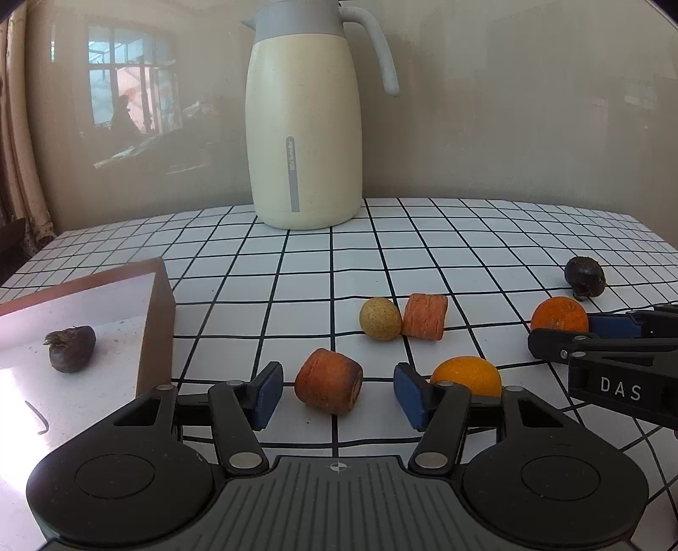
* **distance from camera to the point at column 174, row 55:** 0.321 meters
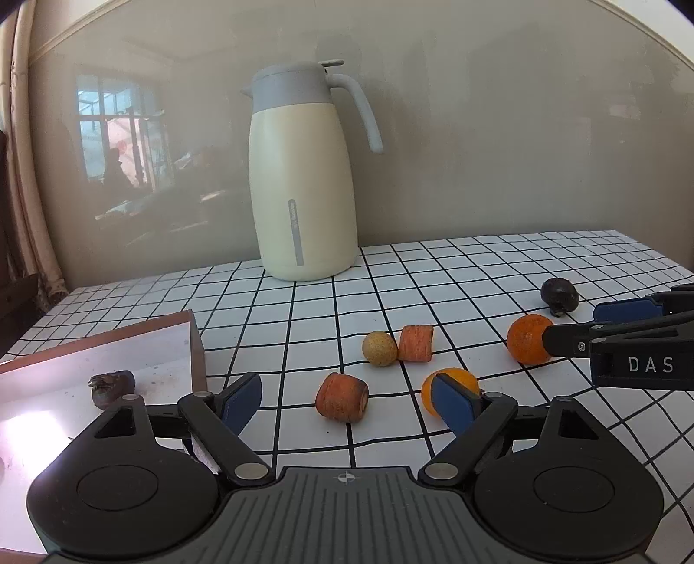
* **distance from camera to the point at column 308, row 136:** 0.330 meters
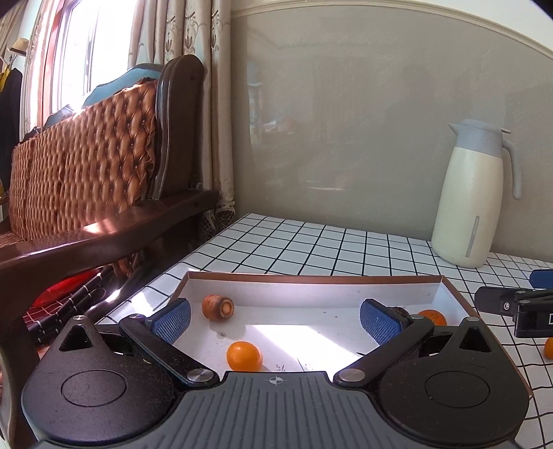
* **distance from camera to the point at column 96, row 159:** 0.535 meters
